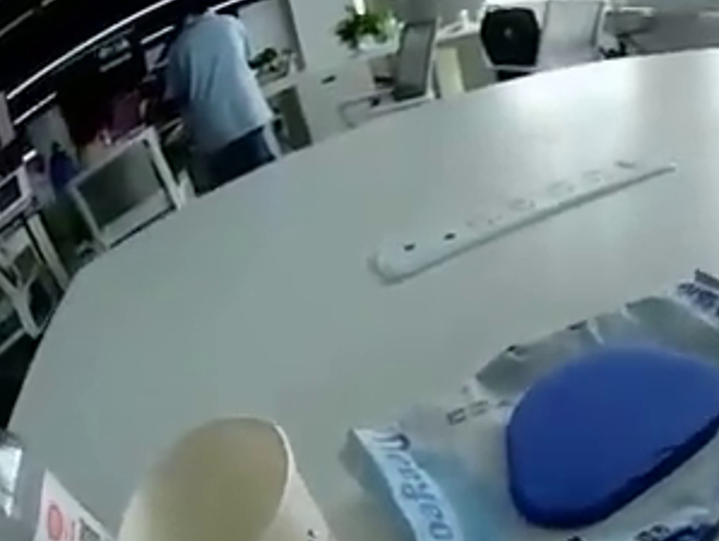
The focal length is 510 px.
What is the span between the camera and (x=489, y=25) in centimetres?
227.1

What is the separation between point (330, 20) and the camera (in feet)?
17.536

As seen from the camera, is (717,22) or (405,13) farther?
(405,13)

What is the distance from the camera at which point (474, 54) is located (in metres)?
3.185

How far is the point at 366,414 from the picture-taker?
267 mm

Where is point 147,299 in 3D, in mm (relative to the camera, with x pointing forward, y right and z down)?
(553, -248, 21)

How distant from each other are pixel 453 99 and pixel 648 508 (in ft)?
2.827

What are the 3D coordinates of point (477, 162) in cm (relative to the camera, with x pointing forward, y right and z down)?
(55.6, 12.6, -12.3)

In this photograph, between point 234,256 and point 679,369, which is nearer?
point 679,369

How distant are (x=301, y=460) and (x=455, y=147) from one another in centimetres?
47.1

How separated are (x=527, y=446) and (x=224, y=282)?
0.373 m

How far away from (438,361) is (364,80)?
9.515ft

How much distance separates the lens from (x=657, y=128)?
20.53 inches

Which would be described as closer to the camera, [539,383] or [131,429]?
[539,383]

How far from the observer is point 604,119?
1.952ft

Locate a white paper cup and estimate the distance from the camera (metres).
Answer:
(210, 522), 0.169 metres

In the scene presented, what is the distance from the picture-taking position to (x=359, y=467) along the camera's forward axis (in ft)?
0.667

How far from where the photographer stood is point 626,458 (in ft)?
0.560
